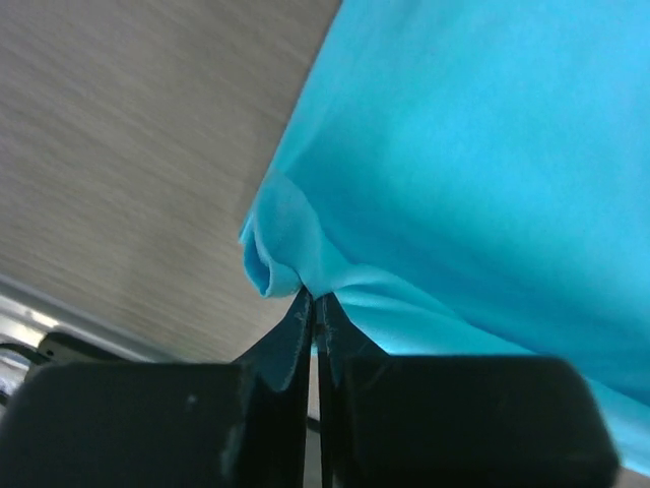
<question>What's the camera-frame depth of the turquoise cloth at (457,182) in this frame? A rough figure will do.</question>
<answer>It's about 22 cm away.</answer>
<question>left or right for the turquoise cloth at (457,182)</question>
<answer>Right, judging by the image.</answer>
